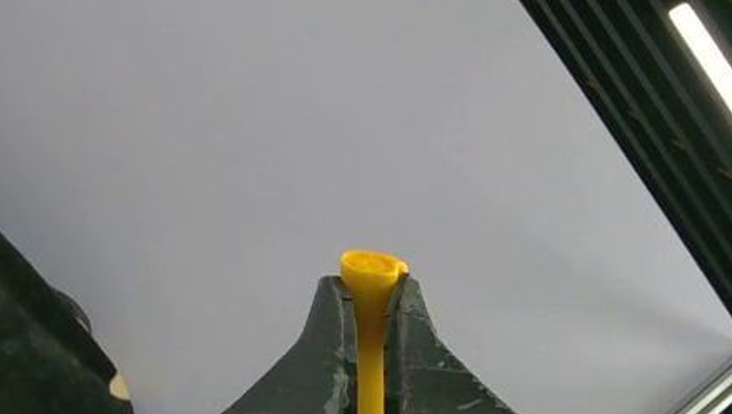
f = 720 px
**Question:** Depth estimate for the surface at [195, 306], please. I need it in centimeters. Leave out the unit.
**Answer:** 85.0

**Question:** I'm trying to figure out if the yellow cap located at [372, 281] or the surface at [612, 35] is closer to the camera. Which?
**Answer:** yellow cap located at [372, 281]

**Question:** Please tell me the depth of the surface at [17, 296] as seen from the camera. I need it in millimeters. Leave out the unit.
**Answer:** 708

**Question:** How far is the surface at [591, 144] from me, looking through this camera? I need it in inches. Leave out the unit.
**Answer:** 36.7

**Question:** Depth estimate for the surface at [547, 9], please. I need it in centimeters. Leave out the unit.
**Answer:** 287.6

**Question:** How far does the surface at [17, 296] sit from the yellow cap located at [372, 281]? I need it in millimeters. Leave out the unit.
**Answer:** 671

